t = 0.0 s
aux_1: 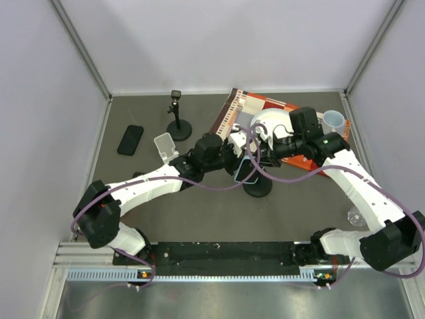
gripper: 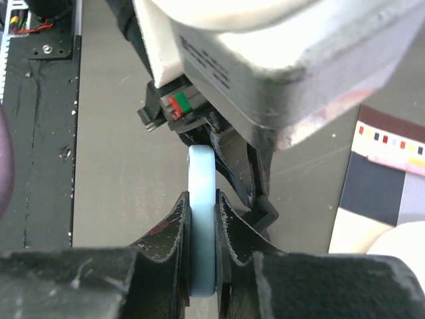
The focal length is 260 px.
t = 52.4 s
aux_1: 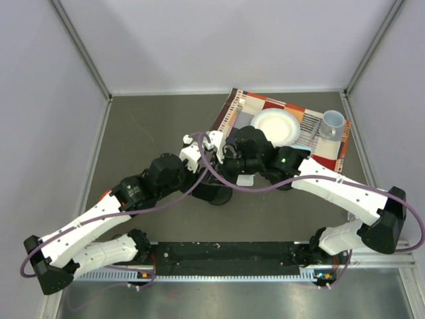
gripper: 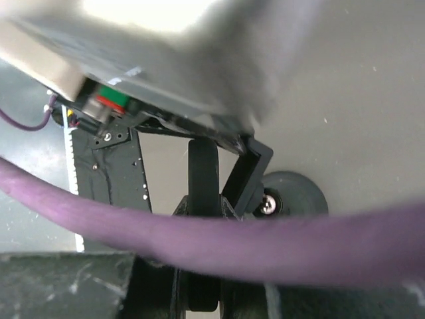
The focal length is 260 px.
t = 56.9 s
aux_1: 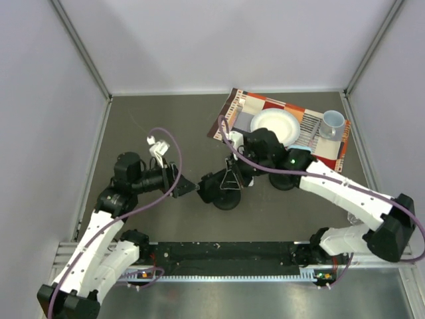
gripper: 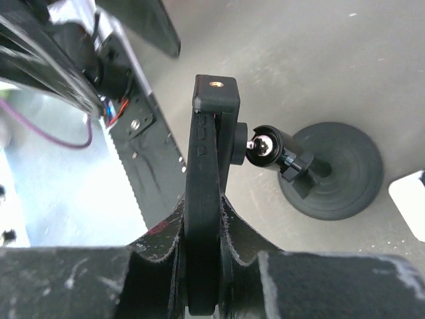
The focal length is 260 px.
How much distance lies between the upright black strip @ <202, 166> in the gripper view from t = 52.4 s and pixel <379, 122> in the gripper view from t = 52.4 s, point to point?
The direct distance between the upright black strip @ <202, 166> in the gripper view from t = 52.4 s and pixel <379, 122> in the gripper view from t = 52.4 s works out to 355 millimeters.

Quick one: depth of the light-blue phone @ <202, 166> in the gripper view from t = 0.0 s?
The light-blue phone @ <202, 166> in the gripper view from t = 0.0 s has a depth from the camera of 120 millimeters.

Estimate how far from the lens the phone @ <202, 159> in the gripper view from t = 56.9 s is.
Looking through the camera, the phone @ <202, 159> in the gripper view from t = 56.9 s is about 104 millimeters away.

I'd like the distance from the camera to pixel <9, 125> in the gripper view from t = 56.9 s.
The scene depth at pixel <9, 125> in the gripper view from t = 56.9 s is 650 millimeters.

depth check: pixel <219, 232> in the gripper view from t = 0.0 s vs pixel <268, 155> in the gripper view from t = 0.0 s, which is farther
Given pixel <219, 232> in the gripper view from t = 0.0 s and pixel <268, 155> in the gripper view from t = 0.0 s, the farther one from the lens is pixel <268, 155> in the gripper view from t = 0.0 s.

